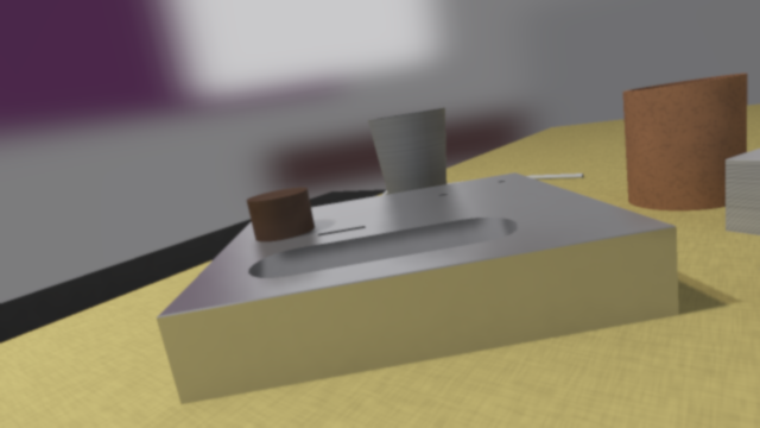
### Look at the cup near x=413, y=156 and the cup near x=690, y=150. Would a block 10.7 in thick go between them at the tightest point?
no

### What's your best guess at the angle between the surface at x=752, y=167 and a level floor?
approx. 89 degrees

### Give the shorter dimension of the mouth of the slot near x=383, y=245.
approx. 1.8 in

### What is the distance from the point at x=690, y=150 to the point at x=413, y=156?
approx. 7.9 in

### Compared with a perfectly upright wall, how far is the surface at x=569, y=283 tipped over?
approx. 0 degrees

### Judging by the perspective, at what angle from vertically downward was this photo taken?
approx. 78 degrees

